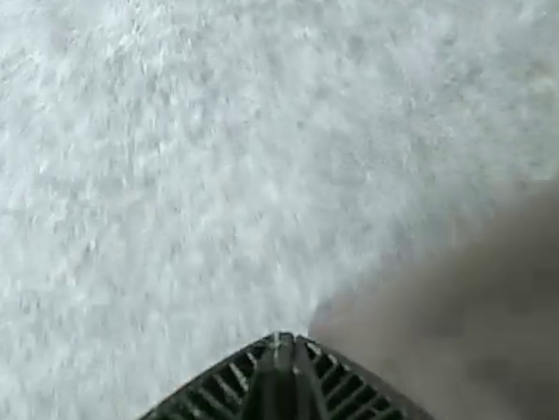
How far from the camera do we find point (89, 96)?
231 millimetres

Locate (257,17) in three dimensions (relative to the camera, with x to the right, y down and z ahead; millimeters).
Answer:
(-7, -62, 212)

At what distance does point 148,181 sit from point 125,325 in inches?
1.90

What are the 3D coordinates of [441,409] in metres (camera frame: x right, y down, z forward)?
(0.046, 0.056, 0.176)

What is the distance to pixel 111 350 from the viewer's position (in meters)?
0.21

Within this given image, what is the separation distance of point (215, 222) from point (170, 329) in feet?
0.12

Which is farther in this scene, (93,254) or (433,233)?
(93,254)

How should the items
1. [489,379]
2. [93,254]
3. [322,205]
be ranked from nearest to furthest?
[489,379] → [322,205] → [93,254]

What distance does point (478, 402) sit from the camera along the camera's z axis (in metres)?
0.17

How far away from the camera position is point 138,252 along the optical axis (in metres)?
0.22

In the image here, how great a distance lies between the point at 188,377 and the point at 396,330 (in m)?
0.07

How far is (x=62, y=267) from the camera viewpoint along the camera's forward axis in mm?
226

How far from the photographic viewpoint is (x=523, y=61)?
18.2 centimetres

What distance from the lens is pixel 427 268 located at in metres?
0.18

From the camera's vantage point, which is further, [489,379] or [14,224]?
[14,224]

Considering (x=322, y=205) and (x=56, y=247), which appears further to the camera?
(x=56, y=247)

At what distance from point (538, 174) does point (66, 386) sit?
166 millimetres

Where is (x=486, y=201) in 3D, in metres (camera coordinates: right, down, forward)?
(0.059, -0.002, 0.180)

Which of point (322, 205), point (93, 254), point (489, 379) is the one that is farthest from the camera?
point (93, 254)

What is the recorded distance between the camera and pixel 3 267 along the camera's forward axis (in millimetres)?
234

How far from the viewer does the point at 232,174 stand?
0.21 meters

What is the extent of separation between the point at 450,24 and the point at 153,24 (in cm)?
10.0

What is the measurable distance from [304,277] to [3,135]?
12.6cm
